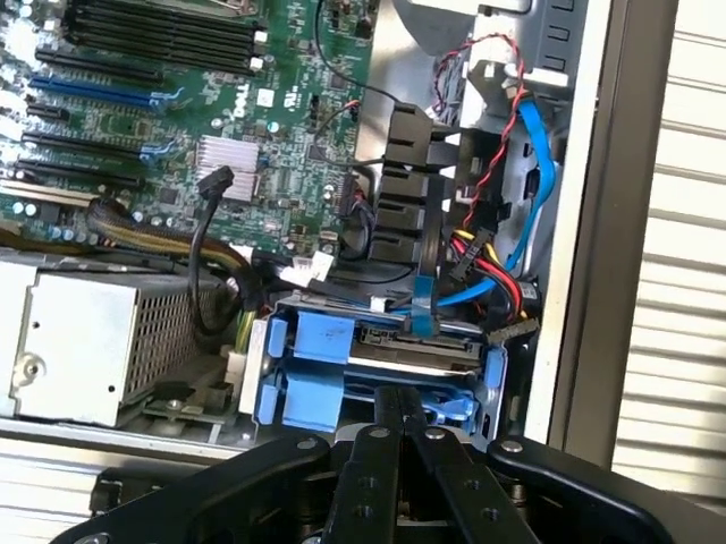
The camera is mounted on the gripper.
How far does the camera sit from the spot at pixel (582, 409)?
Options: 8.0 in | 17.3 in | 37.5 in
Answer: 8.0 in
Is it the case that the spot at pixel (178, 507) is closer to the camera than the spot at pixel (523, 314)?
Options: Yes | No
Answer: Yes
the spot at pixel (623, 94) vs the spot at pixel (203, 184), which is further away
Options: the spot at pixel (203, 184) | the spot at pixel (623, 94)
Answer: the spot at pixel (203, 184)
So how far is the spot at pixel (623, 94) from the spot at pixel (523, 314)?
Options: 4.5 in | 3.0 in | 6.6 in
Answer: 4.5 in
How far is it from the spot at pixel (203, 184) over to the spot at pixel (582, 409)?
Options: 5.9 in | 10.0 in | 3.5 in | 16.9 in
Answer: 10.0 in
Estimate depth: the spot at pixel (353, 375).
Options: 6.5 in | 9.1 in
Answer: 9.1 in
